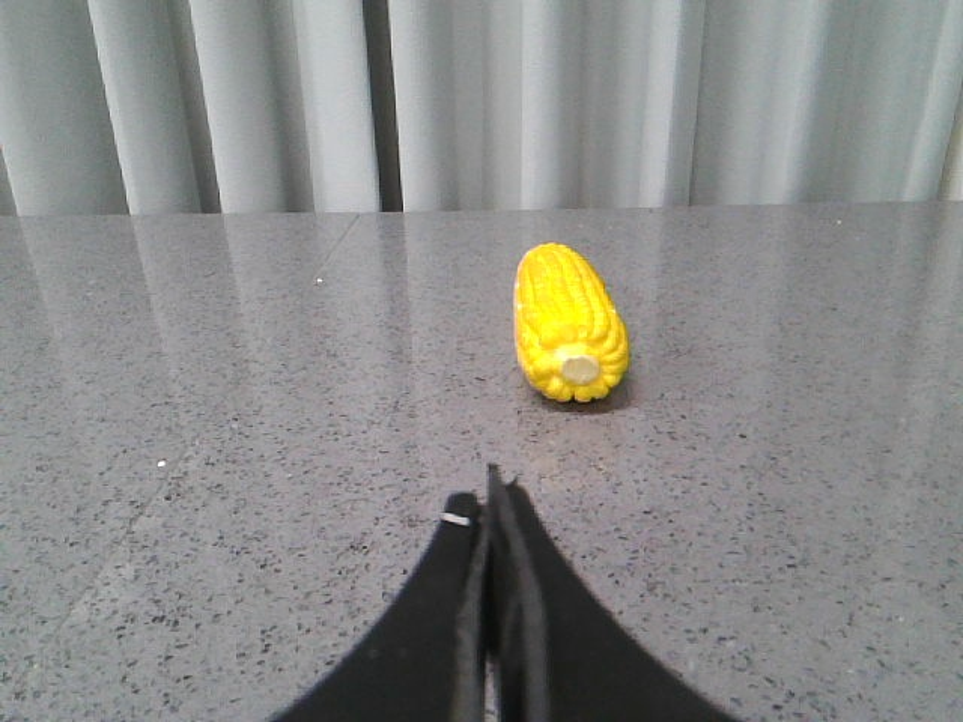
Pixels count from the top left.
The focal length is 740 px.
[request] how far forward along the gripper's pointing direction is the corn relative to the finger tips
Tell me briefly.
[reply] The corn is 0.214 meters ahead.
[request] Is the corn right of the gripper or left of it? Tell me briefly.
[reply] Right!
